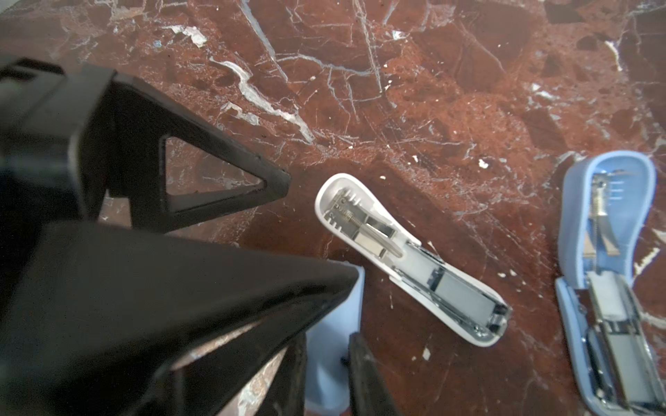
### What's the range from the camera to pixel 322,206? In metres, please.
about 0.11 metres

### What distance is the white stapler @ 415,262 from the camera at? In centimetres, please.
about 12 centimetres

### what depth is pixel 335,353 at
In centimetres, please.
about 10 centimetres

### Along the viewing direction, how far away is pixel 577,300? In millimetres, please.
about 116 millimetres

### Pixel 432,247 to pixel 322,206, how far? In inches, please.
about 3 inches

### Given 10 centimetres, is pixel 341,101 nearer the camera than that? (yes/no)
no

